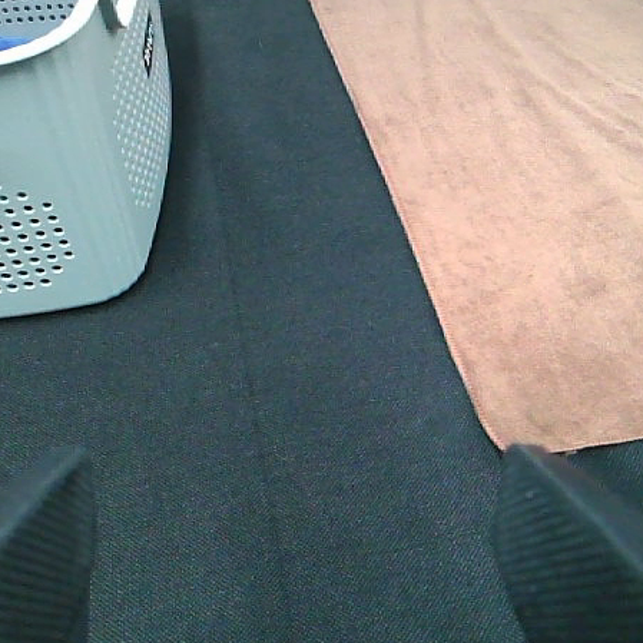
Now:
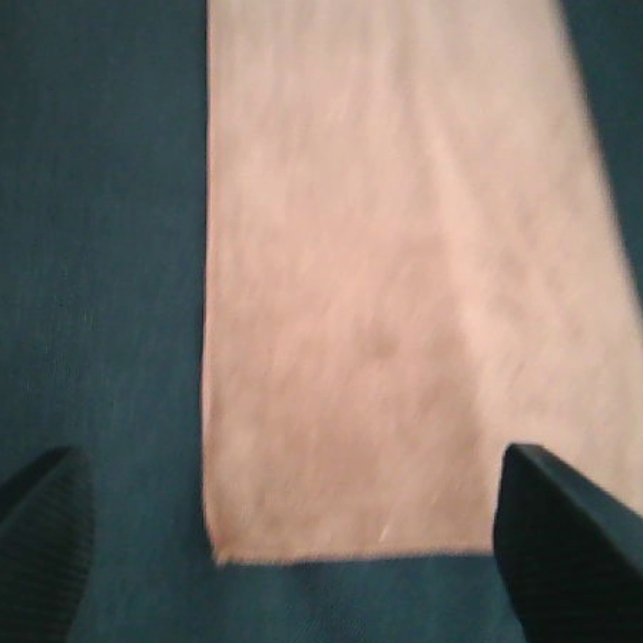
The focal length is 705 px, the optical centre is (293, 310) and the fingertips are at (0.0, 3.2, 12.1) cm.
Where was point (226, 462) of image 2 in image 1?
[490, 399]
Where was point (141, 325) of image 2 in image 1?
[393, 331]
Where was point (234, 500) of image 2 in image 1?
[507, 422]
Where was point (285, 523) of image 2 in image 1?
[558, 429]
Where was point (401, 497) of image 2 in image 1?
out of view
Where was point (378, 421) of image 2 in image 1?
[612, 341]
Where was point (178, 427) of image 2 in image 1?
[445, 385]
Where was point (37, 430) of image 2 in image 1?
[351, 410]
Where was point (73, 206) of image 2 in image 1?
[323, 277]
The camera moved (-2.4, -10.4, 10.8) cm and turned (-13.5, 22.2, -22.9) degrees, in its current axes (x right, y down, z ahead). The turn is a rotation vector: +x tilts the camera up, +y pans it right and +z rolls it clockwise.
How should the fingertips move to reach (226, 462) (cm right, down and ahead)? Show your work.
Same point in image 1: (490, 399)
Lens distortion: small
With the camera's turn undone = (490, 399) rotated by (13.5, -22.2, 22.9) degrees = (201, 248)
Parallax in y = 248 - 462 = -214 px
Pixels from centre = 248 - 310 = -62 px
Depth = (focal length * move down - pixels from centre * move ahead) / parallax = (705 * (-10.4) - (-62) * 10.8) / (-214) = (-7332 - (-669.6)) / (-214) = -6662.4 / (-214) = 31.1 cm
Right of the camera = (x - centre x) * depth / focal length = (226 - 293) * 31.1 / 705 = -3.0 cm
Down from the camera = (y - centre y) * depth / focal length = (462 - 310) * 31.1 / 705 = 6.7 cm
Offset = (right, down, depth) - fingertips = (-3.0, 6.7, 31.1) - (0.0, 3.2, 12.1) = (-3.0, 3.5, 19.0) cm
Between the fingers? no
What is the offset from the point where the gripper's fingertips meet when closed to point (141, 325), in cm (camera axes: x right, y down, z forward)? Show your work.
Same point in image 1: (393, 331)
Lens distortion: small
With the camera's turn undone = (393, 331) rotated by (13.5, -22.2, 22.9) degrees = (139, 147)
Parallax in y = 147 - 325 = -178 px
Pixels from centre = 147 - 310 = -163 px
Depth = (focal length * move down - pixels from centre * move ahead) / parallax = (705 * (-10.4) - (-163) * 10.8) / (-178) = (-7332 - (-1760.4)) / (-178) = -5571.6 / (-178) = 31.3 cm
Right of the camera = (x - centre x) * depth / focal length = (141 - 293) * 31.3 / 705 = -6.7 cm
Down from the camera = (y - centre y) * depth / focal length = (325 - 310) * 31.3 / 705 = 0.7 cm
Offset = (right, down, depth) - fingertips = (-6.7, 0.7, 31.3) - (0.0, 3.2, 12.1) = (-6.7, -2.5, 19.2) cm
Between the fingers? no
